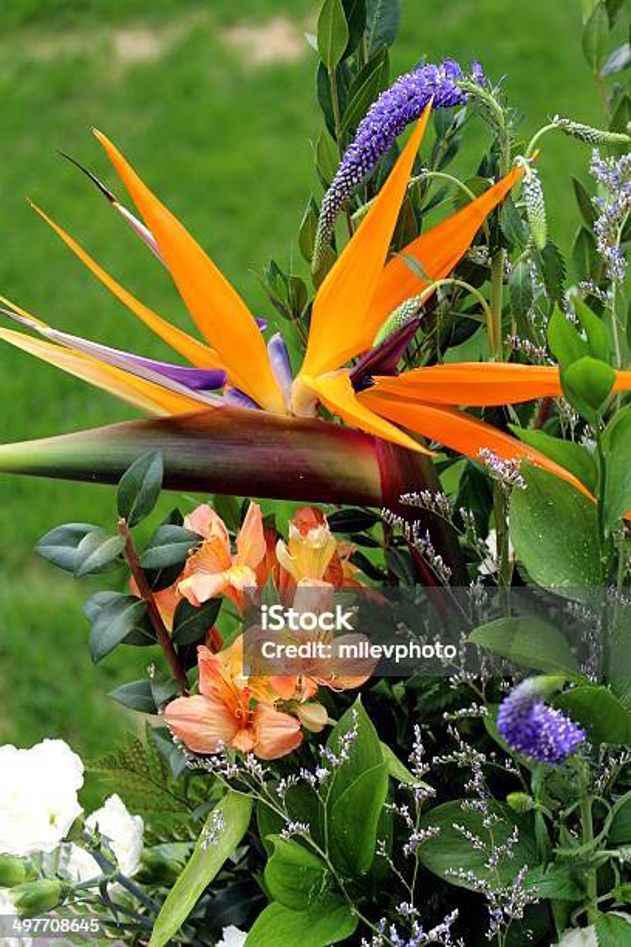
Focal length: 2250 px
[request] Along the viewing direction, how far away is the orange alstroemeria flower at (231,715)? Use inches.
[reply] 28.7 inches
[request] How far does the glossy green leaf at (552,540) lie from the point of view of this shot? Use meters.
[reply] 0.677 meters
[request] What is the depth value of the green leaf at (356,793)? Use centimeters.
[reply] 70.2 centimeters
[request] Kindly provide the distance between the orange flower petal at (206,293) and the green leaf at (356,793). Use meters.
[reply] 0.174 meters
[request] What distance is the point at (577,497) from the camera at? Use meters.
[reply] 0.678 meters
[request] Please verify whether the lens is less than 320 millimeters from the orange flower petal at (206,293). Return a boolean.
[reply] false
